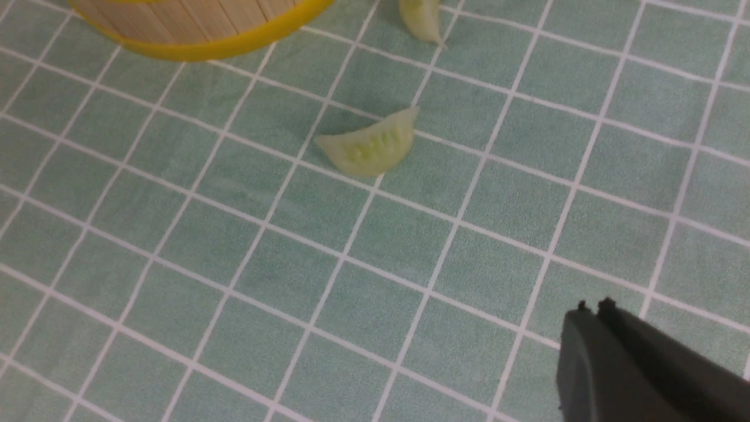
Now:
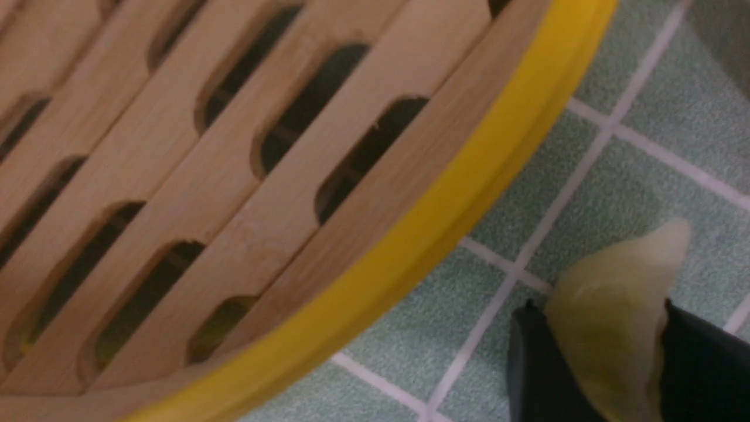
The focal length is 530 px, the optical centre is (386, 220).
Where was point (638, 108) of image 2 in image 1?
out of view
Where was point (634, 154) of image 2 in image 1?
out of view
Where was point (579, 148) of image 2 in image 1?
out of view
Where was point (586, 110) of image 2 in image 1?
out of view
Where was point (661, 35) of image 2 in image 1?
out of view
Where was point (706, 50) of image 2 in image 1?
out of view
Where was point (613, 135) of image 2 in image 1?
out of view
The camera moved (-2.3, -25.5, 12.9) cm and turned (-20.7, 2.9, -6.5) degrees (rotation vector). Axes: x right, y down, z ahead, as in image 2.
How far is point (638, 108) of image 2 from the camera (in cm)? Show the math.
Same point in image 1: out of view, so can't triangulate
Depth by eye ~ 12.8 cm
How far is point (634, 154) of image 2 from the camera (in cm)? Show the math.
Same point in image 1: out of view, so can't triangulate
Depth by eye ~ 12.8 cm
